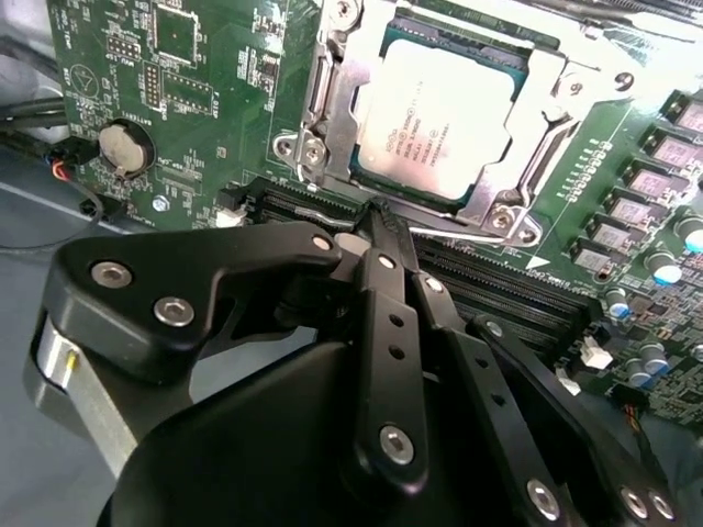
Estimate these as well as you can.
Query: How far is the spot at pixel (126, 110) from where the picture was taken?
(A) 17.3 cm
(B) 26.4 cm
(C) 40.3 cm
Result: A
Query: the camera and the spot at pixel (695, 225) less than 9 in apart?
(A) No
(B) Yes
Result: B
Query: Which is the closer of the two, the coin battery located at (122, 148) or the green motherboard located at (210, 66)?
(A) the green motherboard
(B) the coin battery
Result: A
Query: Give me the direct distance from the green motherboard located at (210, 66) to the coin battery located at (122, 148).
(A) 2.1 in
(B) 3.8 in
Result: A
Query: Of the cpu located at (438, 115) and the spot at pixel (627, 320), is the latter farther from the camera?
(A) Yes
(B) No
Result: A
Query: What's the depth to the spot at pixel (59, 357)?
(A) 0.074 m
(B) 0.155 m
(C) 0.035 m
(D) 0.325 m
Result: A
